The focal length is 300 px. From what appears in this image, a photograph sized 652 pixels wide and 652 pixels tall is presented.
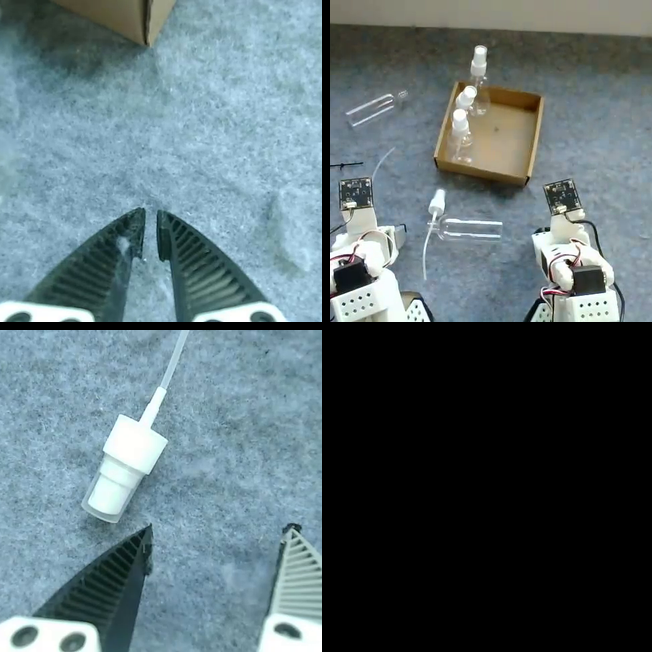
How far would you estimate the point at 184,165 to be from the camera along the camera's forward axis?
13.6 centimetres

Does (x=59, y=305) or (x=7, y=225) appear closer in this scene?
(x=59, y=305)

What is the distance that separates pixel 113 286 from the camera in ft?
0.281

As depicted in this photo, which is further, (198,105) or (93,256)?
(198,105)

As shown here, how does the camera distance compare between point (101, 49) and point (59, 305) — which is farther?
point (101, 49)

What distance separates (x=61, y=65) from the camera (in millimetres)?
142

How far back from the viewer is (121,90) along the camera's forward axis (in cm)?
14.0

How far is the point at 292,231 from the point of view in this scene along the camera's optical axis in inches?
5.24

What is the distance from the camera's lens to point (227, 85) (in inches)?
5.56

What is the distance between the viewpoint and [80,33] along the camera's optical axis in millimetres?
144

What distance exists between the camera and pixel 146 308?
12.9 cm

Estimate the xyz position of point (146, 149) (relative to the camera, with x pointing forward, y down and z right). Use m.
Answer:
(0.137, -0.005, -0.007)

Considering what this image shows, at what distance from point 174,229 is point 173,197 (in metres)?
0.025

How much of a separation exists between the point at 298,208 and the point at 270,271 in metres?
0.031

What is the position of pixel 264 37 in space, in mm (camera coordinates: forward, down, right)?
(145, -60, 50)

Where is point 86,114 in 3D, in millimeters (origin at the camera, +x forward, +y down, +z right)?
(139, -21, -34)

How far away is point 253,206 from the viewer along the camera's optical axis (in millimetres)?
134

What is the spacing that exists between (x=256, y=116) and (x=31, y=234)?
4.44 inches

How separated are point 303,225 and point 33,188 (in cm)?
12.0

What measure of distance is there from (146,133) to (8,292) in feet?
0.291
